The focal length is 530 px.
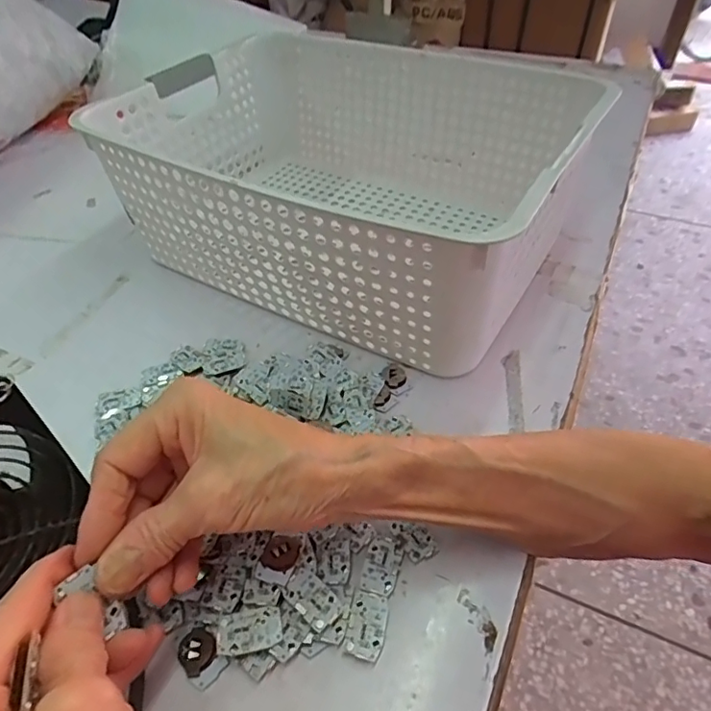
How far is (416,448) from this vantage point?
0.801ft

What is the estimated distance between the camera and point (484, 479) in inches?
9.94

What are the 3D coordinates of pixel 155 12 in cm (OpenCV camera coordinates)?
(-30.8, -52.8, 81.9)

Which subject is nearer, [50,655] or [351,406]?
[50,655]

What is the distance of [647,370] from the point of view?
1.44 m

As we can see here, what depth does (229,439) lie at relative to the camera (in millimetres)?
221

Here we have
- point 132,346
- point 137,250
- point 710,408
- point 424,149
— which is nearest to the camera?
point 132,346

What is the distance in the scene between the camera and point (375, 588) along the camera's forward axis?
267 mm

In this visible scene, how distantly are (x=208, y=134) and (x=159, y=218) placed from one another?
0.15 metres

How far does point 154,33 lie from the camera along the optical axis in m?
0.84

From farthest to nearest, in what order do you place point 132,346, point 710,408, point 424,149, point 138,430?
point 710,408 > point 424,149 > point 132,346 > point 138,430

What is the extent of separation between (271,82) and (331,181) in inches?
4.52

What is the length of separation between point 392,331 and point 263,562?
16.4 cm

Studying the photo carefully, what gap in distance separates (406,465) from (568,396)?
167 mm

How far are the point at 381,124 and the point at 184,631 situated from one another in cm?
48.0

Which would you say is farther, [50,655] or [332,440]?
[332,440]

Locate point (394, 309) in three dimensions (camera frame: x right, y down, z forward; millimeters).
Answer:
(24, -29, 335)

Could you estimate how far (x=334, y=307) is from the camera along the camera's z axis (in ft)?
1.21

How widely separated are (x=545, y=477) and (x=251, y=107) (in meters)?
0.47

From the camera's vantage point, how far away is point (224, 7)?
77.6 cm

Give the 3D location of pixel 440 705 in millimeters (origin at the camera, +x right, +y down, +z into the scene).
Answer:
(38, 155, 236)

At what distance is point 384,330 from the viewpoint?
0.36 m

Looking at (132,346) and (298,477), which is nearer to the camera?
(298,477)
